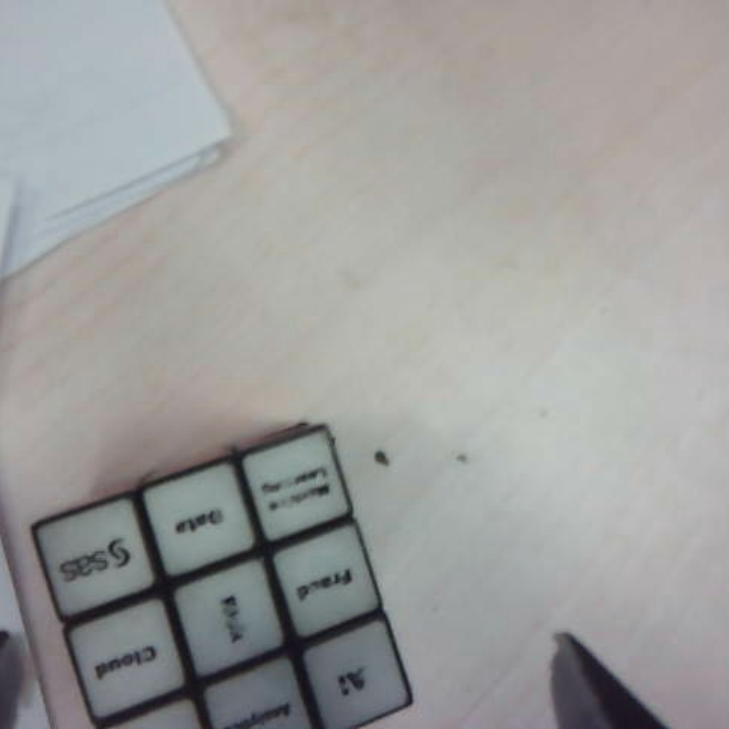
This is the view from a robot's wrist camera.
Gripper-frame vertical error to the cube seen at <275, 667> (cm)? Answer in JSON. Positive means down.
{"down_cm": 3.3}

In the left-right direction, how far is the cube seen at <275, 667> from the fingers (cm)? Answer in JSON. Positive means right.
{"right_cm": -0.5}

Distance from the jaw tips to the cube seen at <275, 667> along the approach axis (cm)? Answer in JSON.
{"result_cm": 2.1}

